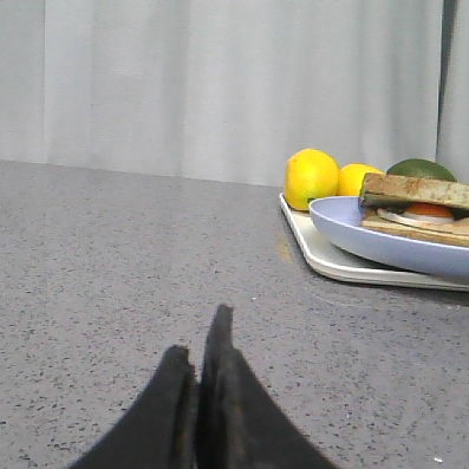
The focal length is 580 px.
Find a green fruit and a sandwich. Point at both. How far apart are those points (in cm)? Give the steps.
Green fruit: pixel (411, 168), depth ≈ 65.8 cm
Sandwich: pixel (453, 213), depth ≈ 51.7 cm
Difference across the image ≈ 6.3 cm
Depth difference = 65.8 - 51.7 = 14.1 cm
Straight-line distance = sqrt(difference across the image^2 + depth difference^2) = sqrt(6.3^2 + 14.1^2) = 15.4 cm
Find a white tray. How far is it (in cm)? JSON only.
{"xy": [330, 260], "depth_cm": 50.8}
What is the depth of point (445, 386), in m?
0.33
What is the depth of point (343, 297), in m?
0.44
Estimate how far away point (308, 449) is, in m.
0.08
